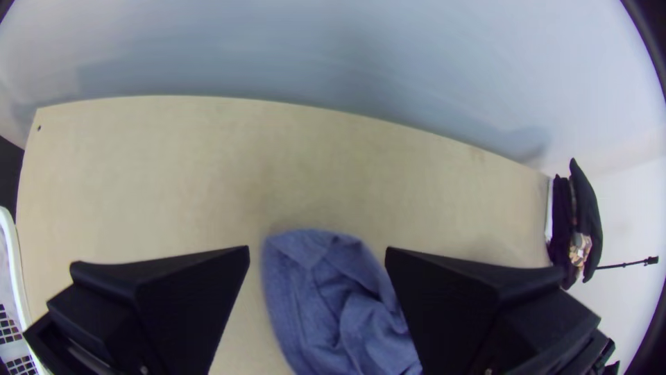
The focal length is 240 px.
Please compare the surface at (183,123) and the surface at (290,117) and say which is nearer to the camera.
The surface at (183,123)
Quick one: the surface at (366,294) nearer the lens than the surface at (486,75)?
Yes
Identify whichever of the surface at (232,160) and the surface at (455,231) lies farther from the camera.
The surface at (455,231)
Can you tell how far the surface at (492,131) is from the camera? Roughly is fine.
0.47m
